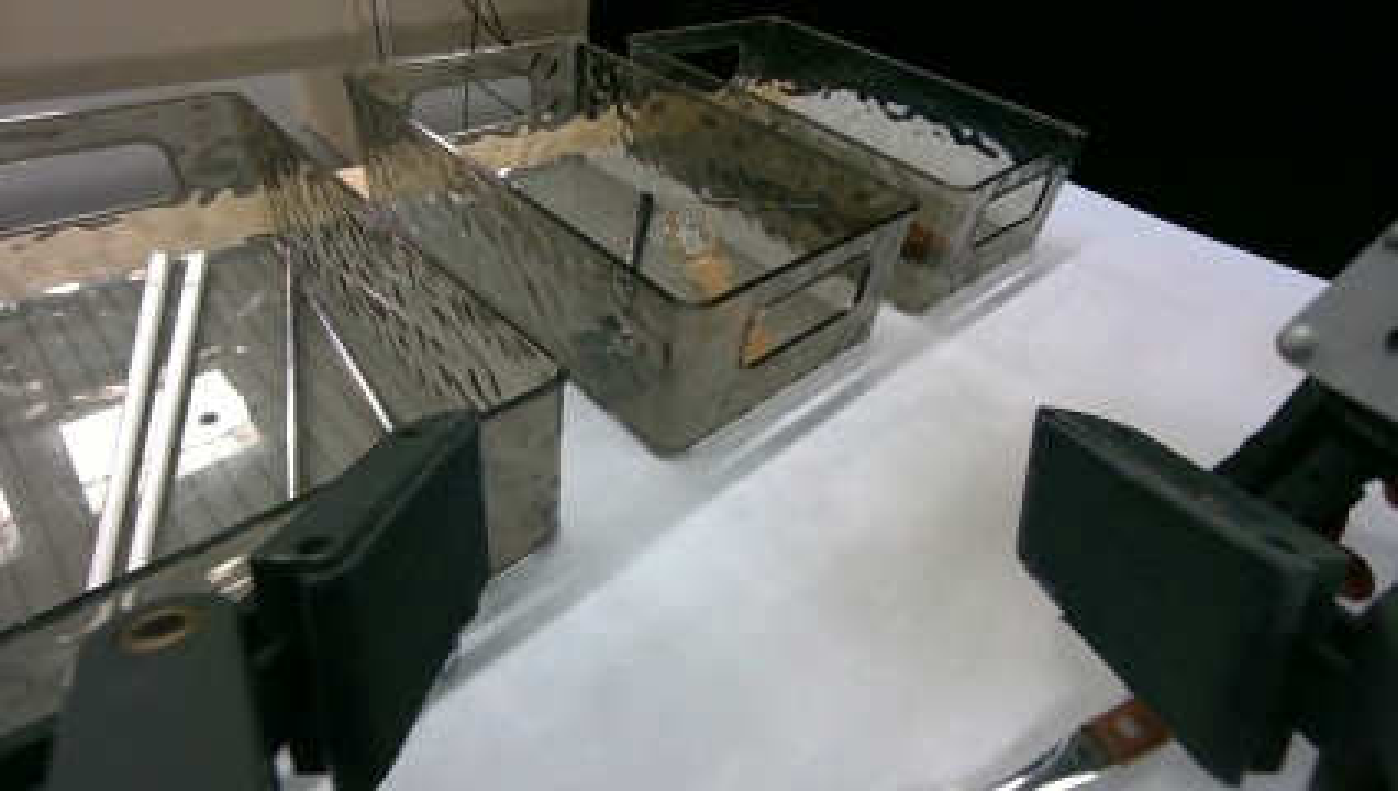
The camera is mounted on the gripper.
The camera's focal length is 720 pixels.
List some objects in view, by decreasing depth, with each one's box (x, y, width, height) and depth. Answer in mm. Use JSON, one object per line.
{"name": "clear gray plastic bin", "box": [630, 16, 455, 297], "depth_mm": 483}
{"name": "clear gray plastic bin", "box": [346, 40, 571, 415], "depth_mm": 404}
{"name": "small orange object", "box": [683, 254, 49, 43], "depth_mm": 383}
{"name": "clear gray plastic bin", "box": [0, 96, 567, 642], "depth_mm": 323}
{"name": "thin metal rod", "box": [86, 250, 85, 340], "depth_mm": 303}
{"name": "white stick", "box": [125, 254, 83, 316], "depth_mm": 270}

